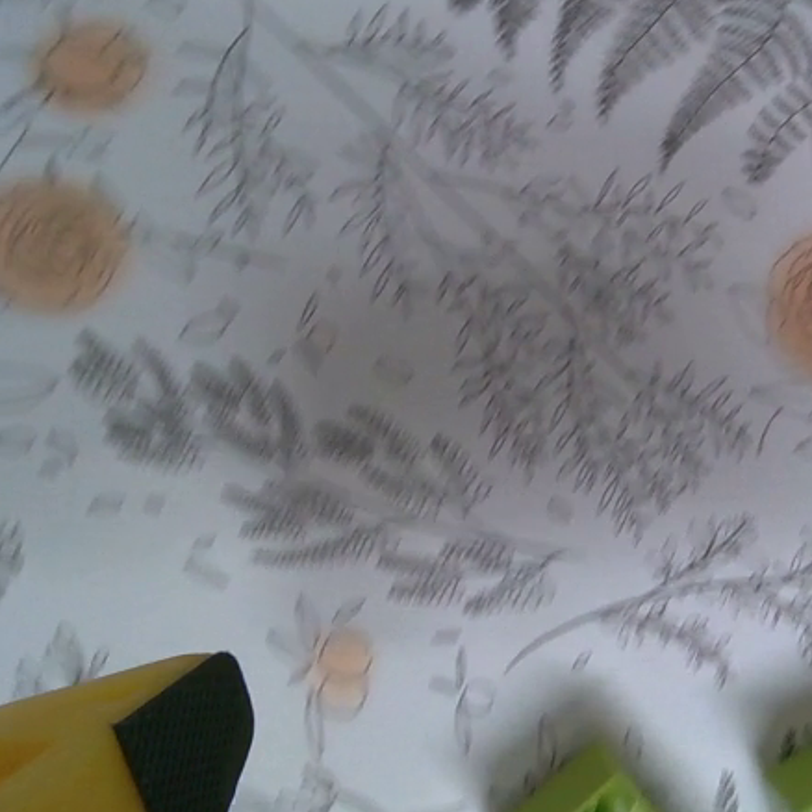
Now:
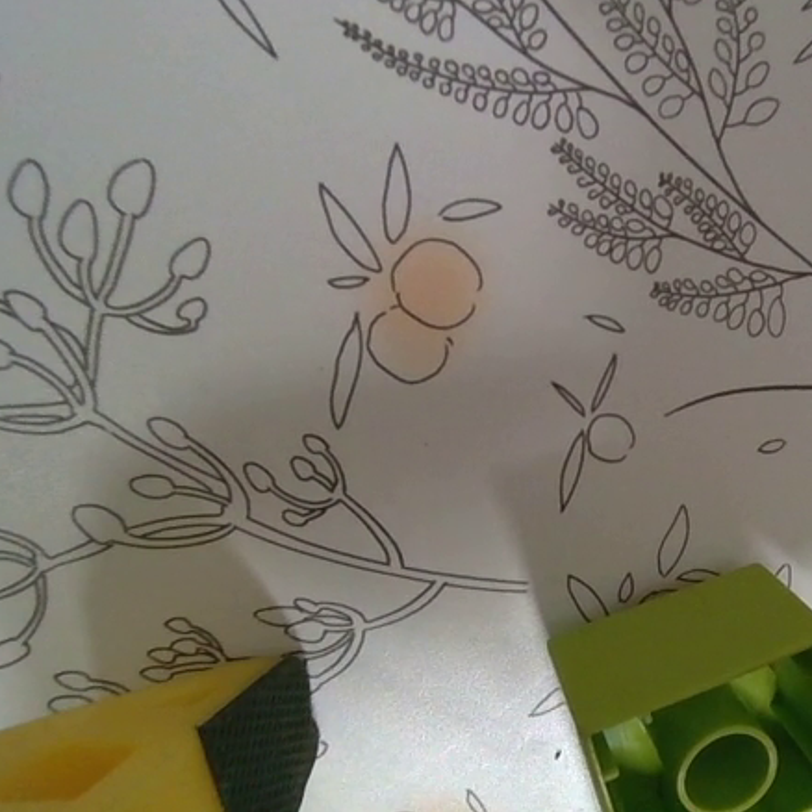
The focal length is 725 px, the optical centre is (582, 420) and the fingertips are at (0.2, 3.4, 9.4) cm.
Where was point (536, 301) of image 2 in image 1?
[403, 640]
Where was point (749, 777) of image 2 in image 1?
out of view
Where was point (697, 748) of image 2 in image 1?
out of view
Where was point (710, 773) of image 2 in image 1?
out of view
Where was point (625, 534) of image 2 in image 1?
[513, 751]
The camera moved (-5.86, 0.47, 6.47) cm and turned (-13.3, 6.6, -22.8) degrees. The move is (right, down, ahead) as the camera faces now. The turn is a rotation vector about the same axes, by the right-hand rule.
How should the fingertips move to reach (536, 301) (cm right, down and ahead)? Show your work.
Match in image 1: (403, 640)
Lens distortion: small
With the camera's turn undone = (403, 640) rotated by (13.3, -6.6, 22.8) degrees = (280, 372)
Shift in x = 280 - 536 = -256 px
Pixels from centre = 280 - 582 = -302 px
Depth = (focal length · move right - pixels from centre · move ahead) / shift = (725 · (-5.86) - (-302) · 6.47) / (-256) = (-4248.5 - (-1953.94)) / (-256) = -2294.56 / (-256) = 9.0 cm
Right of the camera = (x - centre x) · depth / focal length = (536 - 582) · 9.0 / 725 = -0.6 cm
Down from the camera = (y - centre y) · depth / focal length = (301 - 420) · 9.0 / 725 = -1.5 cm
Offset = (right, down, depth) - fingertips = (-0.6, -1.5, 9.0) - (0.2, 3.4, 9.4) = (-0.8, -4.9, -0.4) cm
Between the fingers? no
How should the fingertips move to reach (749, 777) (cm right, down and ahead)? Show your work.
Match in image 1: out of view, so can't triangulate
Depth by eye ≈ 9.0 cm
Right of the camera = (x - centre x) · depth / focal length = (749 - 582) · 9.0 / 725 = 2.1 cm
Down from the camera = (y - centre y) · depth / focal length = (777 - 420) · 9.0 / 725 = 4.4 cm
Offset = (right, down, depth) - fingertips = (2.1, 4.4, 9.0) - (0.2, 3.4, 9.4) = (1.9, 1.0, -0.4) cm
Between the fingers? yes
